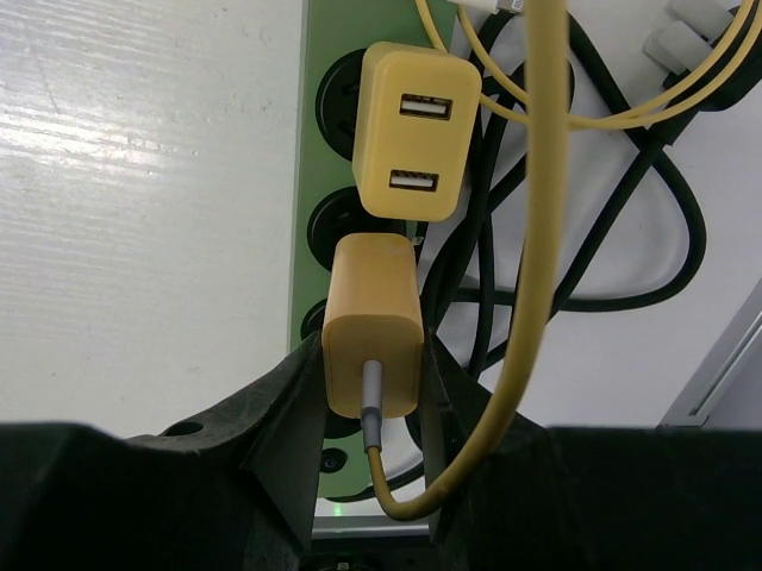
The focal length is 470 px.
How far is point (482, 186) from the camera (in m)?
0.19
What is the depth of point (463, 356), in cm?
25.7
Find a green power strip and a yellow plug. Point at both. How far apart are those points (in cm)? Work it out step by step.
Green power strip: at (342, 26), depth ≈ 13.9 cm
Yellow plug: at (419, 92), depth ≈ 10.8 cm
Offset across the image ≈ 3.9 cm
Depth offset = 13.9 - 10.8 = 3.1 cm
Total distance = √(offset across the image² + depth offset²) = √(3.9² + 3.1²) = 5.0 cm
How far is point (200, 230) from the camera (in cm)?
19.3
